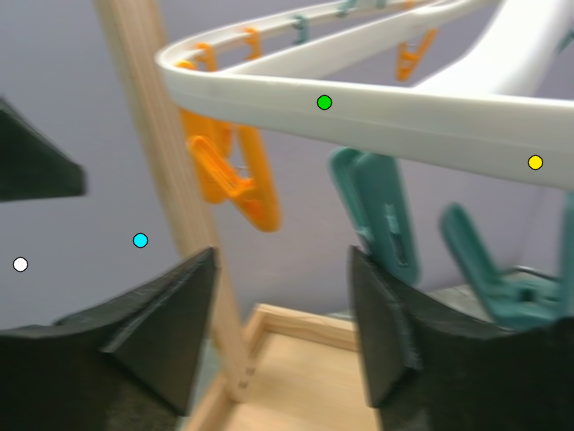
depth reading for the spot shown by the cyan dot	0.51 m
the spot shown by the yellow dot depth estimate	0.07 m
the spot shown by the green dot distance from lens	0.10 m
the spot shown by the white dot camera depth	0.50 m
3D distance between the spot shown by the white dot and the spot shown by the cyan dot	0.17 m
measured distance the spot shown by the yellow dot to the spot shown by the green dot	0.05 m
